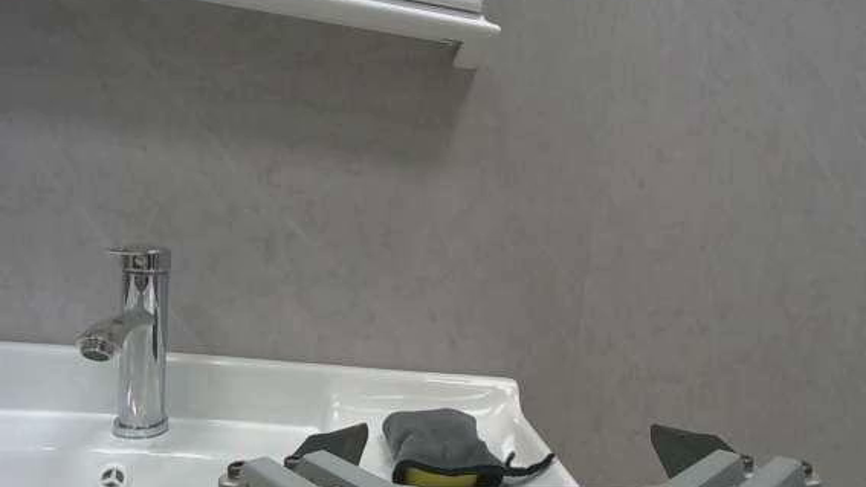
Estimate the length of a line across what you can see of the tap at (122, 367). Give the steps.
Physical size ≈ 19.3 cm
Edge pixels: (121, 437), (124, 248)
Size in the image = √((124 - 121)² + (437 - 248)²) = 189 px
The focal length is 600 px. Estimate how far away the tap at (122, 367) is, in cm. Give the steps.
Distance from the camera = focal length × physical size / size in the image = 600 × 19.3 / 189 = 61.3 cm
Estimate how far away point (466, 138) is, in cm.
71.3
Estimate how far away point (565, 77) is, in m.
0.727
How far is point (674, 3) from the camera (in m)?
0.742
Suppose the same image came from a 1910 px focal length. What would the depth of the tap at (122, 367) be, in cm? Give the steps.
Distance from the camera = focal length × physical size / size in the image = 1910 × 19.3 / 189 = 195.0 cm
